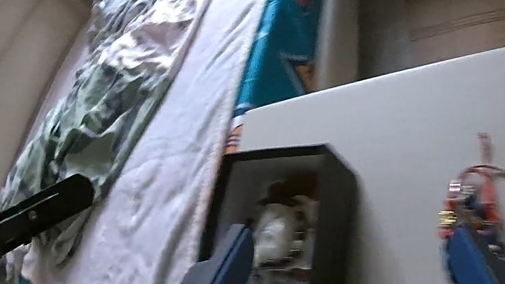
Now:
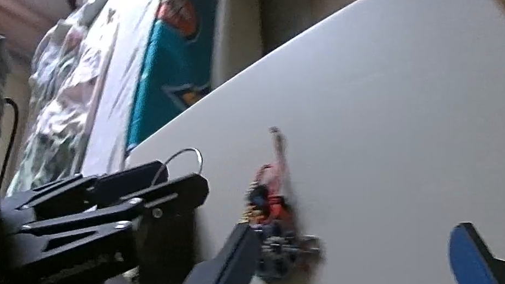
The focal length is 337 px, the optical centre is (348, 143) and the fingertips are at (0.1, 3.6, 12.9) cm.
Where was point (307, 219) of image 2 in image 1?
out of view
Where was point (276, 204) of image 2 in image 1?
[492, 210]
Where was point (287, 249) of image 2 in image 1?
[499, 259]
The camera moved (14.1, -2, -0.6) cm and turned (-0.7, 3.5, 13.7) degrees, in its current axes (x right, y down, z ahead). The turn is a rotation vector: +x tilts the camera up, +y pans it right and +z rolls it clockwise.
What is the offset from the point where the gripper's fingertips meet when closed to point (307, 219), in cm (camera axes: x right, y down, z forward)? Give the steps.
In image 1: out of view, so can't triangulate
Depth ≈ 22.0 cm
Right of the camera ≈ -2.8 cm
Down from the camera ≈ 5.1 cm
From the fingertips = (right, down, depth) − fingertips = (-2.8, 5.1, 22.0) − (0.1, 3.6, 12.9) = (-2.9, 1.5, 9.1) cm
Would the fingertips close on that exact spot? no
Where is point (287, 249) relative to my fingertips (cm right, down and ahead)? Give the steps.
In image 1: (499, 259)
Lens distortion: too large to triangulate
Depth ≈ 20.8 cm
Right of the camera ≈ -3.9 cm
Down from the camera ≈ 6.9 cm
From the fingertips = (right, down, depth) − fingertips = (-3.9, 6.9, 20.8) − (0.1, 3.6, 12.9) = (-4.0, 3.3, 7.9) cm
Would the fingertips close on that exact spot? no
